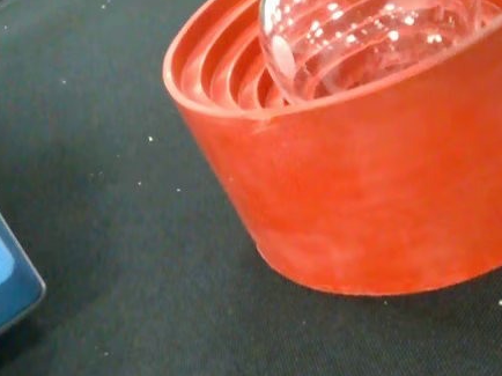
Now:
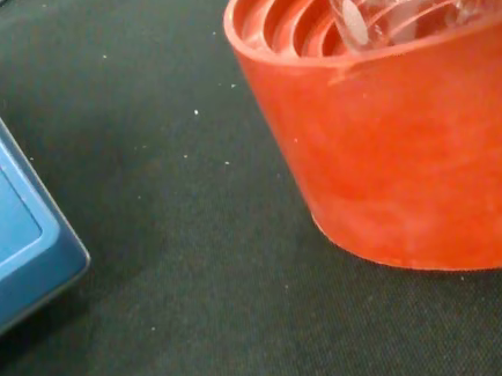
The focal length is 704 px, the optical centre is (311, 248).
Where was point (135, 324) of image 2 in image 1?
[89, 349]
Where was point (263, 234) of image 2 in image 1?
[209, 260]
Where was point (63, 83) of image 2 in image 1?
[23, 108]
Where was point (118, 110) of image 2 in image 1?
[76, 136]
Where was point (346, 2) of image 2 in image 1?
[275, 50]
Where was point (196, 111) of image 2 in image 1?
[150, 138]
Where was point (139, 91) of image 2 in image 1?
[96, 117]
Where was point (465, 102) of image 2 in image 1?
[373, 151]
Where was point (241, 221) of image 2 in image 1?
[189, 247]
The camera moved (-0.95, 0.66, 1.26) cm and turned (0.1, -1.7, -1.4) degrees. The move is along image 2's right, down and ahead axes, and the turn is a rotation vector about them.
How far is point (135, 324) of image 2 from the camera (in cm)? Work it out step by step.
Same point in image 1: (89, 349)
Lens distortion: small
Without the rotation = (89, 349) rotated by (-0.1, 1.7, 1.4) degrees = (109, 344)
Parallax in x = 109 − 135 = -26 px
Pixels from centre = 109 − 311 = -202 px
Depth = (focal length × move right − pixels from centre × move ahead) / parallax = (704 × (-0.95) − (-202) × 1.26) / (-26) = (-668.8 − (-254.52)) / (-26) = -414.28 / (-26) = 15.9 cm
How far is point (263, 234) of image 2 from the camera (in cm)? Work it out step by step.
Same point in image 1: (209, 260)
Lens distortion: small
Without the rotation = (209, 260) rotated by (-0.1, 1.7, 1.4) degrees = (230, 259)
Parallax in x = 230 − 263 = -33 px
Pixels from centre = 230 − 311 = -81 px
Depth = (focal length × move right − pixels from centre × move ahead) / parallax = (704 × (-0.95) − (-81) × 1.26) / (-33) = (-668.8 − (-102.06)) / (-33) = -566.74 / (-33) = 17.2 cm
